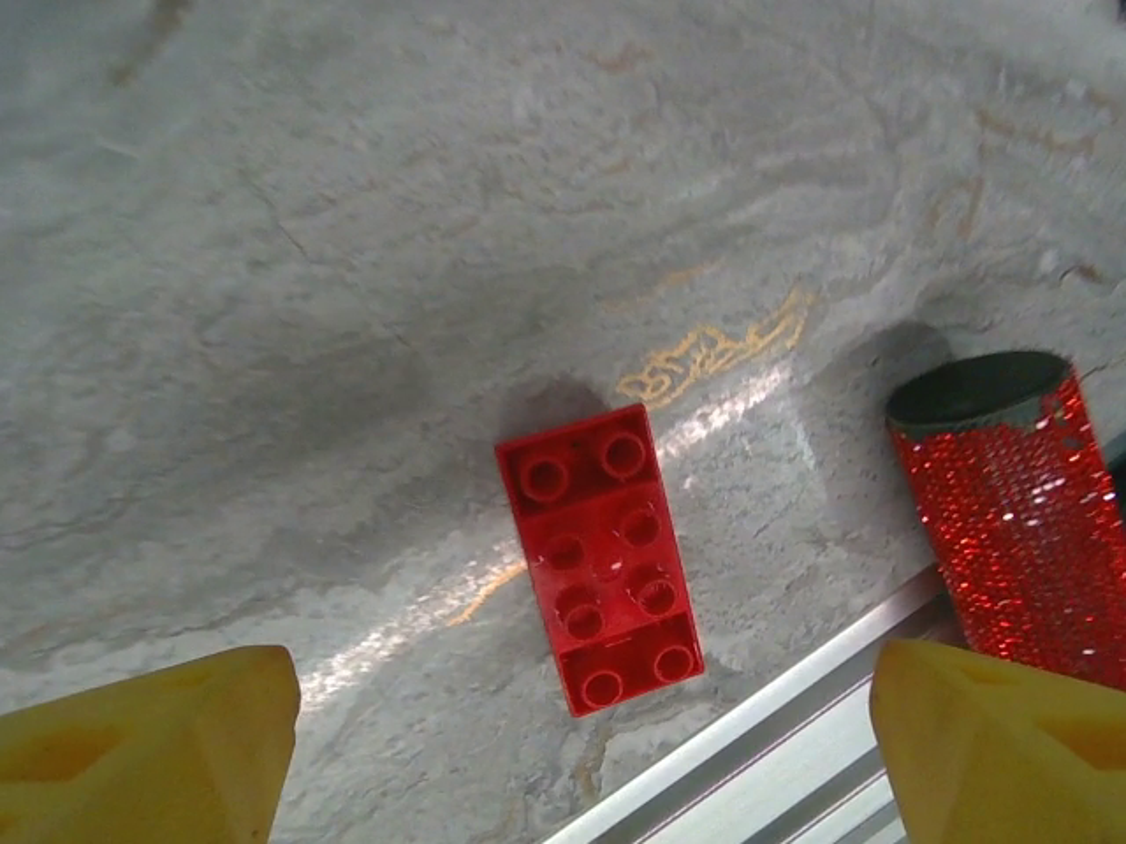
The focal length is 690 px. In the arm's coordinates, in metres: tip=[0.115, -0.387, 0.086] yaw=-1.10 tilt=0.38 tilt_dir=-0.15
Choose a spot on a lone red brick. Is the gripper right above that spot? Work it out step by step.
Lone red brick: pixel (599, 558)
Spot straight below the gripper: (527, 563)
Error right in the image ≈ 0.014 m
Error up in the image ≈ -0.001 m
Image right, in the arm's axes = (cos(yaw), sin(yaw)) = (cos(-1.10), sin(-1.10)) = (0.454, -0.891)
Image up, in the arm's axes = (-sin(yaw), cos(yaw)) = (0.891, 0.454)
Move = error right × image right + error up × image up = 0.014 × (0.454, -0.891) + (-0.001) × (0.891, 0.454) = (0.005, -0.013) m
New position = tip + move = (0.115, -0.387) + (0.005, -0.013) = (0.120, -0.400) m
Distance to move = √(0.005² + (-0.013)²) = 0.014 m
Lined up (within 0.02 m)? 0.014 < 0.02, so yes
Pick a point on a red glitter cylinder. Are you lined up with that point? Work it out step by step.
Red glitter cylinder: pixel (1012, 528)
Spot straight below the gripper: (527, 563)
Error right in the image ≈ 0.099 m
Error up in the image ≈ 0.005 m
Image right, in the arm's axes = (cos(yaw), sin(yaw)) = (cos(-1.10), sin(-1.10)) = (0.454, -0.891)
Image up, in the arm's axes = (-sin(yaw), cos(yaw)) = (0.891, 0.454)
Move = error right × image right + error up × image up = 0.099 × (0.454, -0.891) + 0.005 × (0.891, 0.454) = (0.049, -0.086) m
New position = tip + move = (0.115, -0.387) + (0.049, -0.086) = (0.164, -0.473) m
Distance to move = √(0.049² + (-0.086)²) = 0.099 m
Lined up (within 0.02 m)? 0.099 ≥ 0.02, so no
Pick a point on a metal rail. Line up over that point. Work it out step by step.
Metal rail: pixel (775, 756)
Spot straight below the gripper: (527, 563)
Error right in the image ≈ 0.069 m
Error up in the image ≈ -0.069 m
Image right, in the arm's axes = (cos(yaw), sin(yaw)) = (cos(-1.10), sin(-1.10)) = (0.454, -0.891)
Image up, in the arm's axes = (-sin(yaw), cos(yaw)) = (0.891, 0.454)
Move = error right × image right + error up × image up = 0.069 × (0.454, -0.891) + (-0.069) × (0.891, 0.454) = (-0.030, -0.093) m
New position = tip + move = (0.115, -0.387) + (-0.030, -0.093) = (0.085, -0.480) m
Distance to move = √((-0.030)² + (-0.093)²) = 0.098 m
Lined up before moving (within 0.02 m)? 0.098 ≥ 0.02, so no
